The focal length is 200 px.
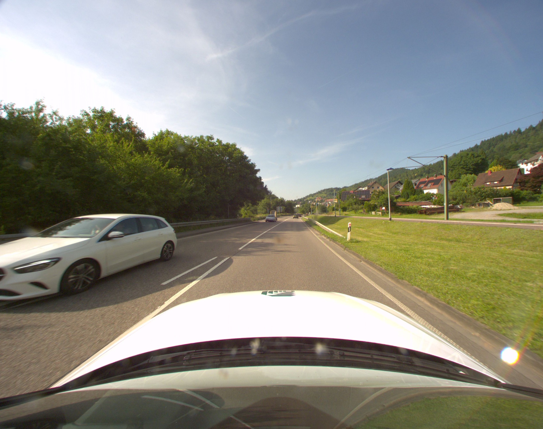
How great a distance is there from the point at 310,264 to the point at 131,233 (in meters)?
5.03

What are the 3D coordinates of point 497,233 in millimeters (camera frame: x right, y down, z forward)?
(10067, 914, 9204)

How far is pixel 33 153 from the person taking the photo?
9.02m

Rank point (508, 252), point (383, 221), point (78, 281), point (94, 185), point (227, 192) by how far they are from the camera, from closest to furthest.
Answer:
1. point (78, 281)
2. point (508, 252)
3. point (94, 185)
4. point (383, 221)
5. point (227, 192)

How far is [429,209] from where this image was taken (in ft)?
123

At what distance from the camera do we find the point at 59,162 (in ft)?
29.9

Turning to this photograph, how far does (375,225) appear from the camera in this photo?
60.2ft

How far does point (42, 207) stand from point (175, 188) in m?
10.7

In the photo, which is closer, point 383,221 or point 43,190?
point 43,190

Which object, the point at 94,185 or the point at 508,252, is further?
the point at 94,185

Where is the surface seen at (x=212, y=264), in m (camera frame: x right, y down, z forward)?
(-1.93, 1.55, 6.30)

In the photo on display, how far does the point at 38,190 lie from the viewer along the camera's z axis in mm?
7587

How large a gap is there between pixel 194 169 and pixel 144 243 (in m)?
21.7

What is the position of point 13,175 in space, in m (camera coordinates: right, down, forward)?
(-9.73, -1.40, 7.56)

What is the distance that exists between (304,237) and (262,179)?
939 inches

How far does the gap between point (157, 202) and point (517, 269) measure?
17759 mm

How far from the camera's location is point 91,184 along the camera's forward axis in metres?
10.5

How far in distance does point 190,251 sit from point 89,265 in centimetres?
414

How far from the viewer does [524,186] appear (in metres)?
61.6

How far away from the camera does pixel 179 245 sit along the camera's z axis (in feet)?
24.5

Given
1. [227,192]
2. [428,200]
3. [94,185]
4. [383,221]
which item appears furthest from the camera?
[428,200]

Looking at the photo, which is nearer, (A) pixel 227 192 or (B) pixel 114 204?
(B) pixel 114 204

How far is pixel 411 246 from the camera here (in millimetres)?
8456
